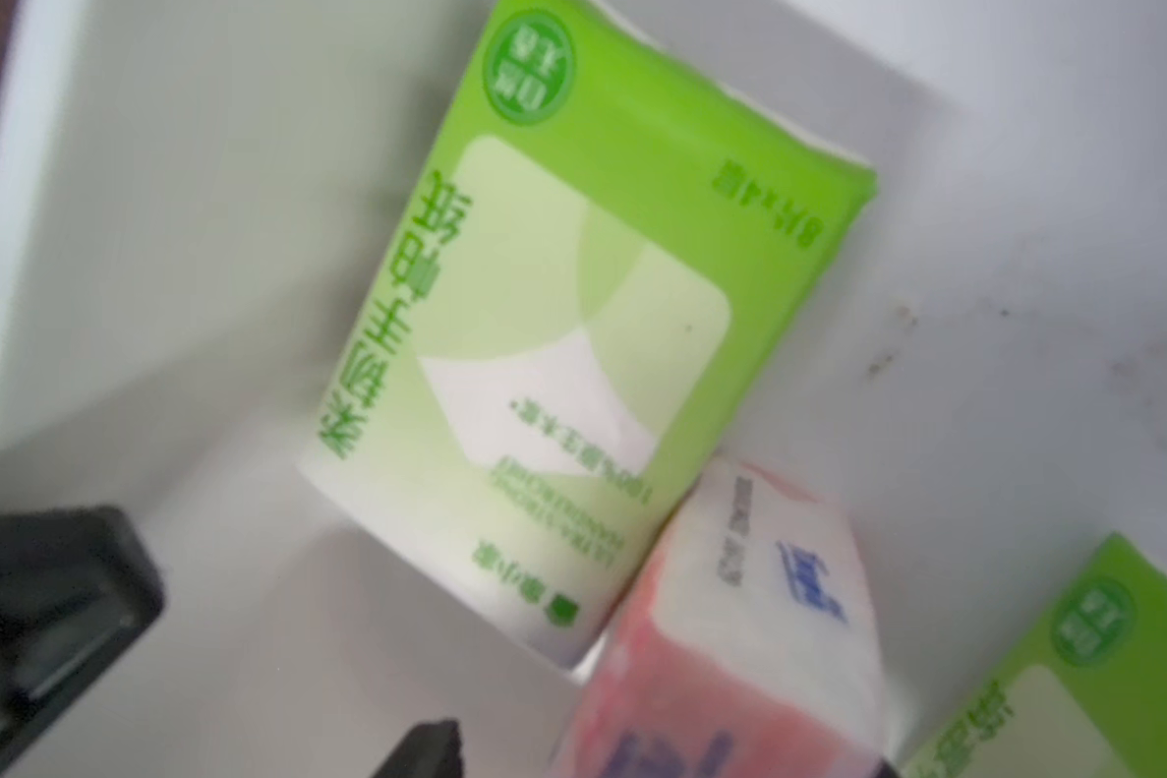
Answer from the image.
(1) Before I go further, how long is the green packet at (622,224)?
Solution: Approx. 7.4 centimetres.
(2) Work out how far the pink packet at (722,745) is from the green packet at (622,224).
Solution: Approx. 5.7 centimetres.
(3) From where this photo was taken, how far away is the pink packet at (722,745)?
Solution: Approx. 6.6 centimetres.
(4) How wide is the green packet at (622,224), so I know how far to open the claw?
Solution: Approx. 5.2 centimetres.
